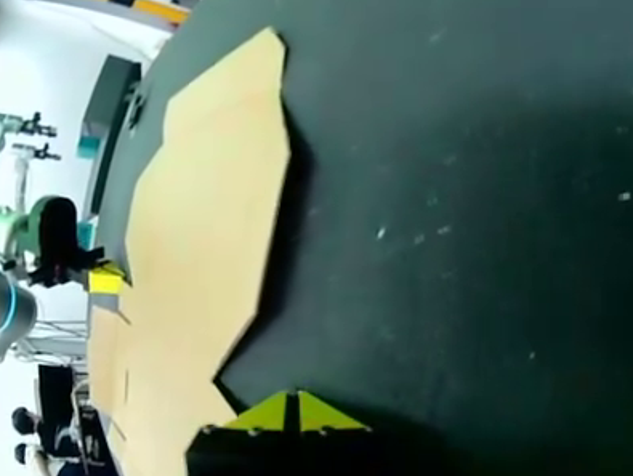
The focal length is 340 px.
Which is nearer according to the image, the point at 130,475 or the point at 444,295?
the point at 444,295

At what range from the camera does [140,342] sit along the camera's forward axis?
24.3 cm

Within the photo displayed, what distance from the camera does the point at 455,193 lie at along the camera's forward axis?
77mm

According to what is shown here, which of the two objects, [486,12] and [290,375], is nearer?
[486,12]

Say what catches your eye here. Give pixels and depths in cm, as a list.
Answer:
- box (193, 255): 17.6 cm

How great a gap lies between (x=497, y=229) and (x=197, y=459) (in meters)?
0.08

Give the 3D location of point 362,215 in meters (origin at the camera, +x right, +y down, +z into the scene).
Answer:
(0.014, -0.007, 0.098)

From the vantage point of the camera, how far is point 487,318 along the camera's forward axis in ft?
0.21

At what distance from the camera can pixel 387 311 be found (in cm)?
8.6

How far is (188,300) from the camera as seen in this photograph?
0.17m

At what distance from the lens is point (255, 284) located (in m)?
0.12

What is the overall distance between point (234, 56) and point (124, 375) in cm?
31.2

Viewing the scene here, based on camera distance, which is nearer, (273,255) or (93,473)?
(273,255)

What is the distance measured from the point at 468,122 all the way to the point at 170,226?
19.9 cm

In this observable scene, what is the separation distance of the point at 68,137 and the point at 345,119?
328.0 cm

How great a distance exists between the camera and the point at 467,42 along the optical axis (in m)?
0.08

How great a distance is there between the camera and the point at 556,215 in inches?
2.25

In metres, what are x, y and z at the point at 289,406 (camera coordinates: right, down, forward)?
(-0.008, 0.050, 0.091)
